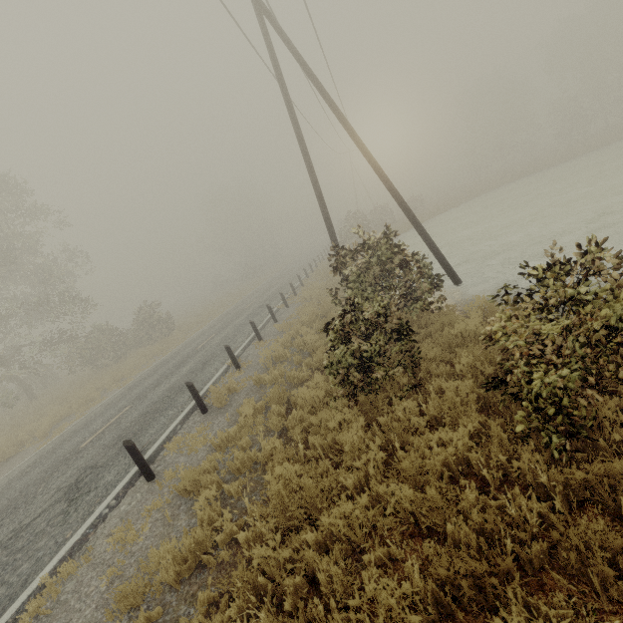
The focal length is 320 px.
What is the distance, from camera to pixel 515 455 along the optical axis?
3.90 metres

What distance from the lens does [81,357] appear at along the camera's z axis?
23.2 meters

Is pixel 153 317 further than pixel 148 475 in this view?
Yes

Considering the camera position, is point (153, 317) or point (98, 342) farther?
point (153, 317)

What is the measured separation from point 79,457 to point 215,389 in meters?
4.54

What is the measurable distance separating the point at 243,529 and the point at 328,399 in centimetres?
256

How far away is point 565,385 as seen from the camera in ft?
11.0

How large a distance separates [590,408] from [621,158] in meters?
28.7

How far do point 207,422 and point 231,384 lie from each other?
156cm

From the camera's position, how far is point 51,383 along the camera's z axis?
27.7 m

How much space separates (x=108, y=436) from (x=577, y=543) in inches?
448

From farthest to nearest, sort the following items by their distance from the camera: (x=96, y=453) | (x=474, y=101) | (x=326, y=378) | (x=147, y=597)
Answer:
(x=474, y=101)
(x=96, y=453)
(x=326, y=378)
(x=147, y=597)

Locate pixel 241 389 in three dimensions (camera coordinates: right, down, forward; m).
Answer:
(-2.14, 2.38, 9.72)

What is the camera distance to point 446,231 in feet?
76.9

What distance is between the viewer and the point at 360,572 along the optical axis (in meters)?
3.64

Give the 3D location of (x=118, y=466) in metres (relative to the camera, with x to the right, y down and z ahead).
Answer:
(-4.78, 3.82, 7.80)

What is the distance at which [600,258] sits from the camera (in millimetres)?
3594

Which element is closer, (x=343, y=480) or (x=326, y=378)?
(x=343, y=480)

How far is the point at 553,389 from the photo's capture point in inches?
135

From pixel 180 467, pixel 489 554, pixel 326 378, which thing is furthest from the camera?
pixel 326 378

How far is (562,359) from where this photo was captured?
362 centimetres
